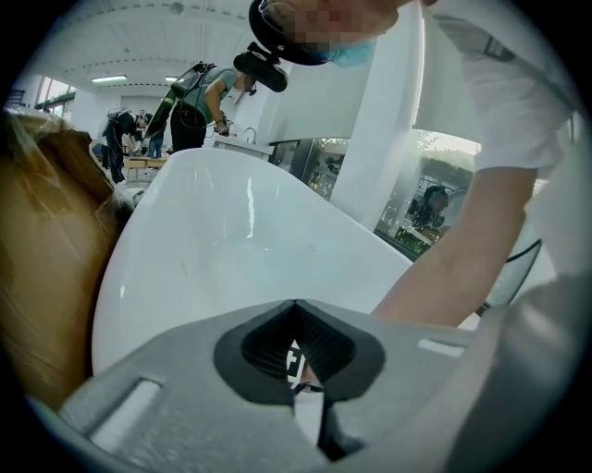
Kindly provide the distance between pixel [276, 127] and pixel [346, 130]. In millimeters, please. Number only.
1090
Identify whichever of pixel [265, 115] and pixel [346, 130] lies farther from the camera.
pixel [265, 115]
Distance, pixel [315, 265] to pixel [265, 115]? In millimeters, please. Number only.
1969
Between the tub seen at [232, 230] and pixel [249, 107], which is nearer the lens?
tub seen at [232, 230]
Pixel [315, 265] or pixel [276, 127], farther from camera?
pixel [276, 127]
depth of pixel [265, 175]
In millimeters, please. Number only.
848
